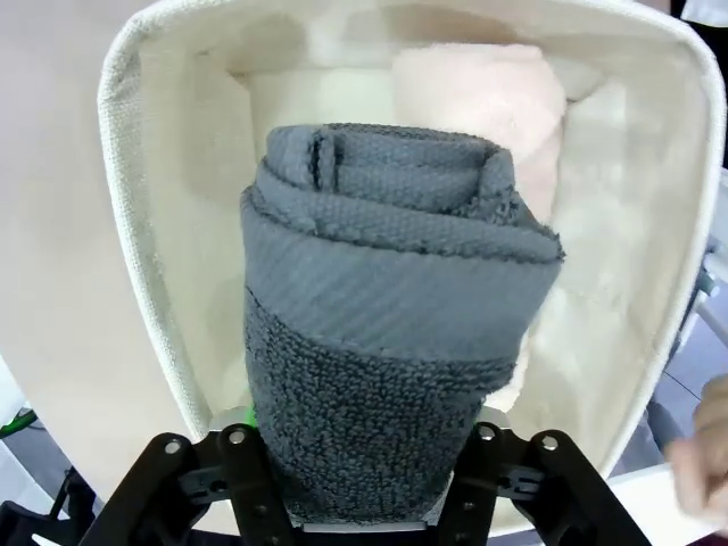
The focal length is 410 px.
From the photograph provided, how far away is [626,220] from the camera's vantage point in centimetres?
19.3

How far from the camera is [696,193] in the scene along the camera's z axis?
0.13 meters

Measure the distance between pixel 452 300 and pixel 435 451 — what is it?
3.9 cm

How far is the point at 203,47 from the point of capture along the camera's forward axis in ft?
0.47

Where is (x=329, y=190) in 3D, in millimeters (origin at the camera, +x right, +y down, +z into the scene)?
(-7, -17, 75)

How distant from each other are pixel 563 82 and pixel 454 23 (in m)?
0.08

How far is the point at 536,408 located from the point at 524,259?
0.26 metres

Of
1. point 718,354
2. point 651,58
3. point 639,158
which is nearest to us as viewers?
point 651,58

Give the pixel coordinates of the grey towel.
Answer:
[374,306]

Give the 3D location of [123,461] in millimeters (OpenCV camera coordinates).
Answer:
(-278, 208, 387)

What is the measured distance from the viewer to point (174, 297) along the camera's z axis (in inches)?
5.97

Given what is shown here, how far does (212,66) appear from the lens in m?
0.17

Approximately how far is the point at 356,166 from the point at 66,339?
1.147 feet

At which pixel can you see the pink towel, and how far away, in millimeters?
[488,98], 131 millimeters

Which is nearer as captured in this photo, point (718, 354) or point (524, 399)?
point (524, 399)

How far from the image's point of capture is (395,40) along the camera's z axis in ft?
0.56

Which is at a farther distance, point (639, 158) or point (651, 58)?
point (639, 158)

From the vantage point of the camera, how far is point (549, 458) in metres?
0.09

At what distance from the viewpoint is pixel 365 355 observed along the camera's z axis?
0.07 meters
